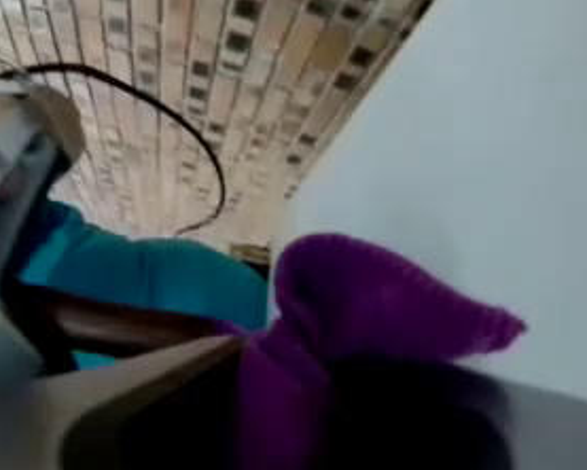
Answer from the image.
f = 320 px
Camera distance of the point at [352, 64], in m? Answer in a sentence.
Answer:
From the lens, the point at [352, 64] is about 0.566 m away.
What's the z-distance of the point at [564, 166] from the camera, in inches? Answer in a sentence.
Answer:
The range from the camera to the point at [564, 166] is 3.5 in.
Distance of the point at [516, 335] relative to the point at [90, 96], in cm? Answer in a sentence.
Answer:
Between the point at [90, 96] and the point at [516, 335], the distance is 89.6 cm.
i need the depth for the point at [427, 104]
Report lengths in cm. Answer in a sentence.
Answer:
The estimated depth of the point at [427, 104] from the camera is 16.7 cm.
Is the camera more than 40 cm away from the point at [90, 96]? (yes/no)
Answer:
yes
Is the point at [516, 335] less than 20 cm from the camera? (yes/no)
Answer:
yes
